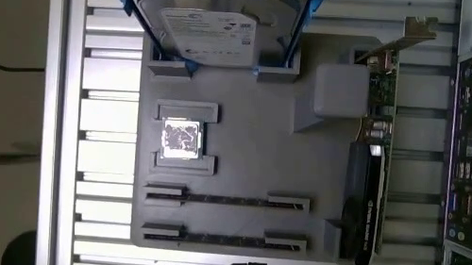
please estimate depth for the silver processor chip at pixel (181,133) Approximately 13.1 inches
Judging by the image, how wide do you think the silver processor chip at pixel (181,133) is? Approximately 1.5 inches
